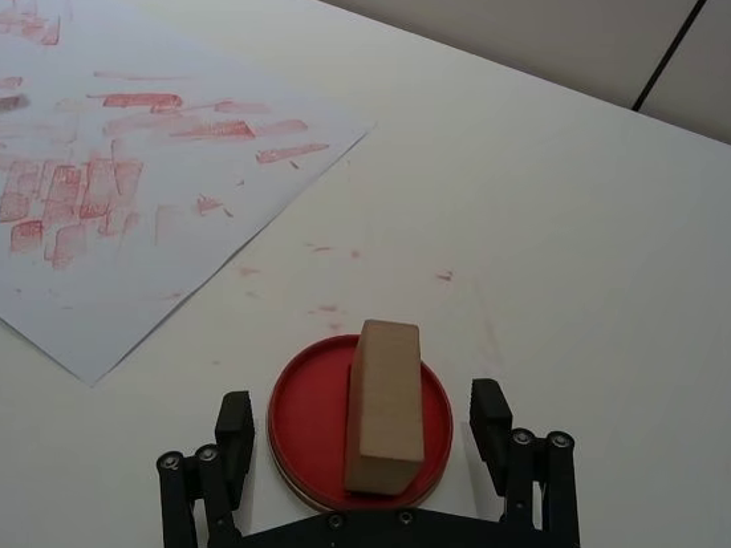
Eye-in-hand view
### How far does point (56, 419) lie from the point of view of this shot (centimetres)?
It's 17.2 centimetres away.

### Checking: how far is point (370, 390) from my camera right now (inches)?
Roughly 6.0 inches from the viewpoint.

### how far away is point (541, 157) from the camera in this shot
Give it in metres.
I'd estimate 0.318 metres.

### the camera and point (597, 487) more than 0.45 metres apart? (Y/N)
N

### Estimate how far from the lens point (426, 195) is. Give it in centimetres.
Around 27.8 centimetres.

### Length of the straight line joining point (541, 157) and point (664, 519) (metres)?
About 0.206 metres.

